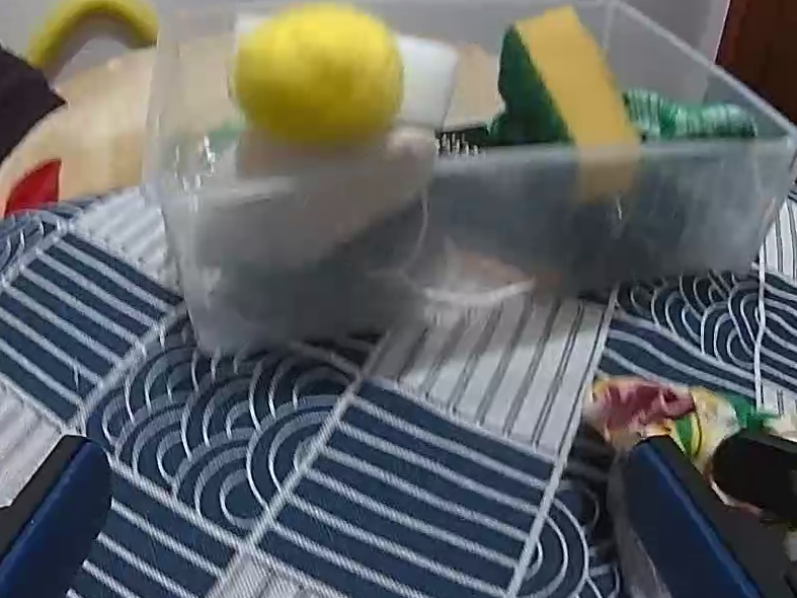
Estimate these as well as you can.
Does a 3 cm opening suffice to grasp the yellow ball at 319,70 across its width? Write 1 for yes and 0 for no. 0
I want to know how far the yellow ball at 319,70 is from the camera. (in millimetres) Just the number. 153
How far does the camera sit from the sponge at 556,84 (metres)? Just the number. 0.204
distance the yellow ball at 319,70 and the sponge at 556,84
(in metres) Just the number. 0.094
